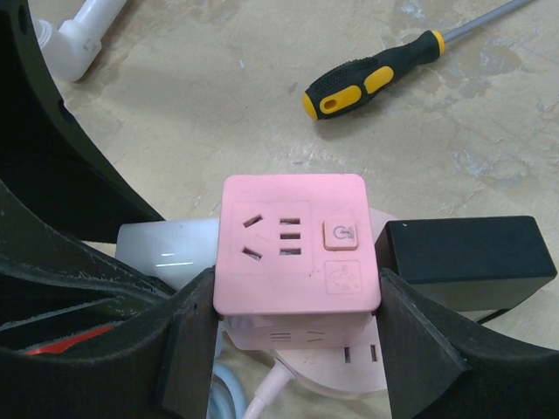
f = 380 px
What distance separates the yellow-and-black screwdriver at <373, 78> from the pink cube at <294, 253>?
15.6 cm.
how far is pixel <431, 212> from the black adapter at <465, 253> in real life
8.6 cm.
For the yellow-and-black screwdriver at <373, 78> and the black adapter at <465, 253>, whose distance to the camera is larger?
The yellow-and-black screwdriver.
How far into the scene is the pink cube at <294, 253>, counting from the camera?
14.1 cm.
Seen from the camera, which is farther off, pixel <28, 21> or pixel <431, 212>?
Pixel <431, 212>.
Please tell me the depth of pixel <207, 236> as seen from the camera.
15.8 cm.
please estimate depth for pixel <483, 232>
15.4 cm.
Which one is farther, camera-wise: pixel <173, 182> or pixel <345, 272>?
Pixel <173, 182>.
